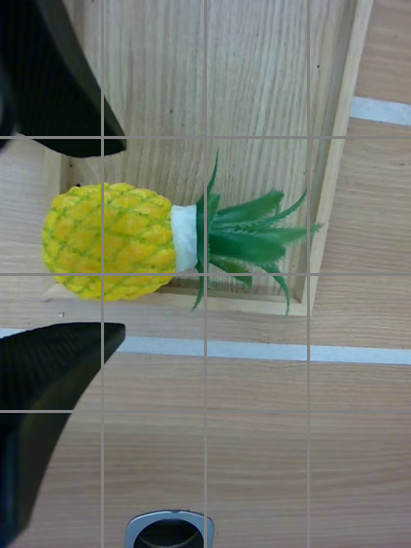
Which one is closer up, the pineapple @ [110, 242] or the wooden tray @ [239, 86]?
Pretty sure it's the pineapple.
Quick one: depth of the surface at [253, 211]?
The depth is 153mm.
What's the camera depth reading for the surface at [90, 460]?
Depth: 238mm.
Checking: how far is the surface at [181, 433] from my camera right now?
Approximately 241mm.
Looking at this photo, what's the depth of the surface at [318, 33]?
Close to 185mm.
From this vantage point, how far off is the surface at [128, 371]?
The camera is 227mm from the surface at [128, 371].
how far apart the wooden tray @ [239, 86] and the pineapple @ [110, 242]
Best guess: 120mm.
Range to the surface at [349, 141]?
Roughly 208mm.
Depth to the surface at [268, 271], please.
About 169mm from the camera.
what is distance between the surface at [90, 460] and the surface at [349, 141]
The distance is about 281mm.
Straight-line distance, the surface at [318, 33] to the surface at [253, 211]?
Around 119mm.
